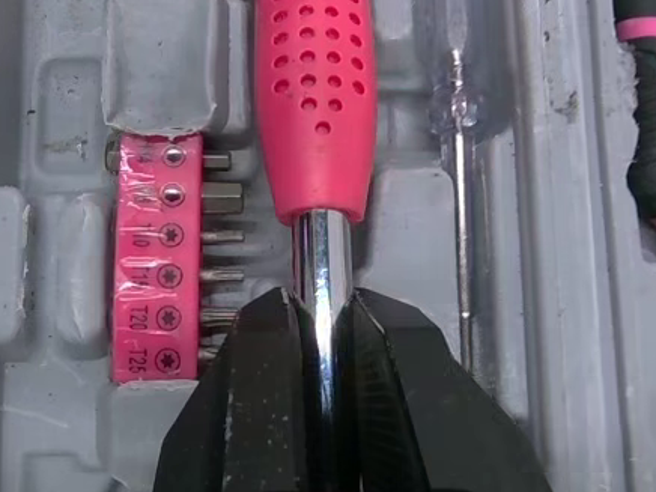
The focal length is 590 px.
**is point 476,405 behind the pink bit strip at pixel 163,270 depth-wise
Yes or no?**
no

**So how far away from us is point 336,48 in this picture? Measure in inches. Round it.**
4 inches

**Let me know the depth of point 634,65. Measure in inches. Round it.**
5 inches

